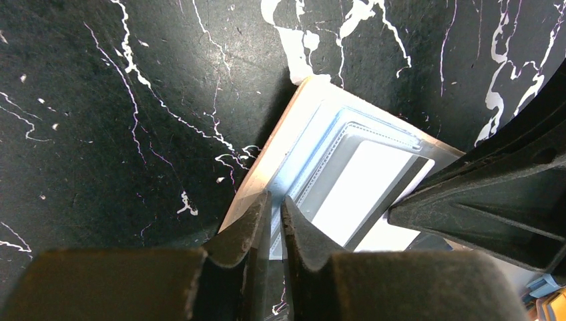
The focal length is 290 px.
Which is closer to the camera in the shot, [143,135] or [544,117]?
[143,135]

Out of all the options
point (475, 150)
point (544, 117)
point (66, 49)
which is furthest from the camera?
point (475, 150)

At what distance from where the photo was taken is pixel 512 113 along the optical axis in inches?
8.75

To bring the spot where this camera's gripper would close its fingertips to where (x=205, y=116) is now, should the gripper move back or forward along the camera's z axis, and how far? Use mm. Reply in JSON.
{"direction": "back", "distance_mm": 31}

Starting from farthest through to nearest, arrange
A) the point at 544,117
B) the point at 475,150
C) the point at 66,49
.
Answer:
the point at 475,150 → the point at 544,117 → the point at 66,49

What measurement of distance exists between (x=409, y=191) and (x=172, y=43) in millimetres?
154

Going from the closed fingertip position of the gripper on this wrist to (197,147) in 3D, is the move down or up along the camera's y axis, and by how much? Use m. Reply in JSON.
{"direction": "up", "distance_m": 0.024}

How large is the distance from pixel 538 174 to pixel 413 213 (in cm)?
5.9

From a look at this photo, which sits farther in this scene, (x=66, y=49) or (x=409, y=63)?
(x=409, y=63)

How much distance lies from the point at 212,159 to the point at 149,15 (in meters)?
0.060

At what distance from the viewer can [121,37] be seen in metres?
0.092

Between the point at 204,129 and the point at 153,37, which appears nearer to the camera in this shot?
the point at 153,37

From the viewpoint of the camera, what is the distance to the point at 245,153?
0.135 meters

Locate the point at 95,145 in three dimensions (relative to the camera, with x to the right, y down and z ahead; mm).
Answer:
(-67, -7, 105)

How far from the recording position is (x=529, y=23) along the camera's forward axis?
176 mm

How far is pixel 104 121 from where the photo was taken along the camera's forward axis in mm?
103

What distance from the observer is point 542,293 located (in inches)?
24.13

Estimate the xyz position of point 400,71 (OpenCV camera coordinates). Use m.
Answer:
(0.065, -0.048, 0.151)

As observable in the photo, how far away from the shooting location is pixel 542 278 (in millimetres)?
580

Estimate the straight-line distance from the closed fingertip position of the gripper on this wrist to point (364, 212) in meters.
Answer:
0.062

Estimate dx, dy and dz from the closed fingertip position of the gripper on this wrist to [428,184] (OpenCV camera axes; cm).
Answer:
(8.9, -0.6, 1.5)

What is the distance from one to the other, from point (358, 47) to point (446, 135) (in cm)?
10.8

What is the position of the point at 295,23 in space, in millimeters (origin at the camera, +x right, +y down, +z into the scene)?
(7, -55, 114)

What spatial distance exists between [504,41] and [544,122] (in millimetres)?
70

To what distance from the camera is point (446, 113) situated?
18.6cm

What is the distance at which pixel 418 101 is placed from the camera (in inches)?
6.64

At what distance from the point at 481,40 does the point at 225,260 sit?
0.620ft
